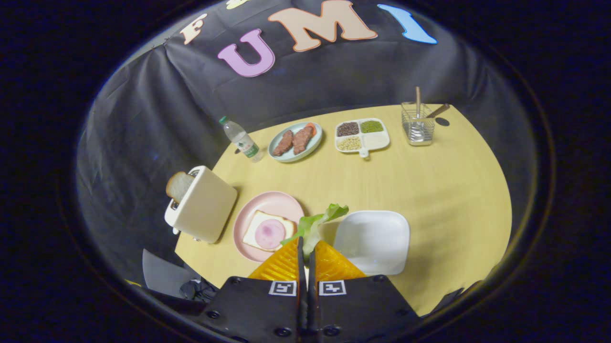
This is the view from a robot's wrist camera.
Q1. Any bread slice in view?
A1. yes

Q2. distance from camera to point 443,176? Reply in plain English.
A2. It's roughly 28.8 centimetres from the lens.

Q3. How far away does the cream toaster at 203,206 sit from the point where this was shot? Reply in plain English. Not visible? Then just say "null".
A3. That's 36.4 centimetres.

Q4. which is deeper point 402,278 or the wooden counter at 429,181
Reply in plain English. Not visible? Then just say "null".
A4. It's the wooden counter at 429,181.

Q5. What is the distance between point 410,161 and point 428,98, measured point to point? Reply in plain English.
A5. It's about 46.9 centimetres.

